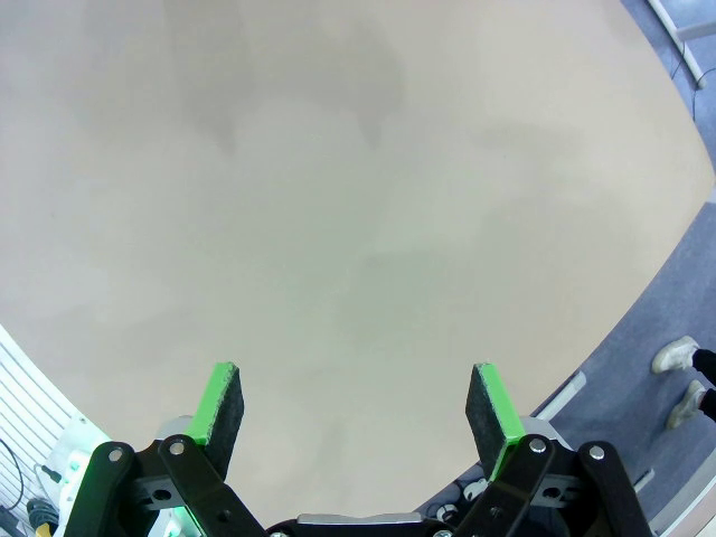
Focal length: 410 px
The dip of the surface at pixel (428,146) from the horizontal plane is 0°.
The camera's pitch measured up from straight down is 13°.
